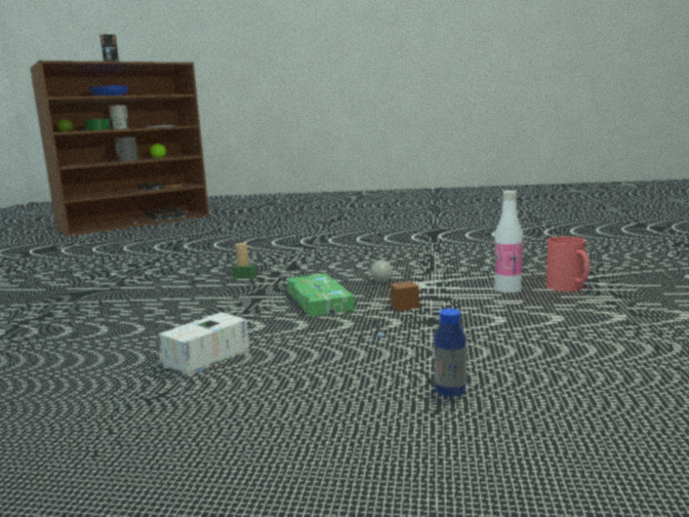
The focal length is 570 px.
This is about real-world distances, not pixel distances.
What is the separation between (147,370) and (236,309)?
1.129 ft

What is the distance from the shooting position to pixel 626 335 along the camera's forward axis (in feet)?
3.44

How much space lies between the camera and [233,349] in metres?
1.03

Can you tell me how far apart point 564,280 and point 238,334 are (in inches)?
29.85

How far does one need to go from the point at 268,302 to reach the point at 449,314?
0.62 meters

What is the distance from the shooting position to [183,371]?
3.157 ft

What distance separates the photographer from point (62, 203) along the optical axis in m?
2.38

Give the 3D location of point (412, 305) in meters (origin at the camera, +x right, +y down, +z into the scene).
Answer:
(0.148, 0.102, 1.246)

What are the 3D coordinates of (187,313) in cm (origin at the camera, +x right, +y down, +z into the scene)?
(-36.2, 12.6, 129.3)

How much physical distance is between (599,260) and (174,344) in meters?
1.18

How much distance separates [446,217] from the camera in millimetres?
2385

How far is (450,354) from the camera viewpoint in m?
0.83

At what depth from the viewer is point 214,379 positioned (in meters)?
0.94

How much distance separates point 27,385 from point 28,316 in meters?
0.44

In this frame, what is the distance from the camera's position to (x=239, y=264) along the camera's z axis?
1568 millimetres

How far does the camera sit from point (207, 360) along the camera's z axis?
0.98 metres

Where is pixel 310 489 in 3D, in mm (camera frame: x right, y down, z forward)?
(-39, 262, 644)

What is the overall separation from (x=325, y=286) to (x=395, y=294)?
0.18m
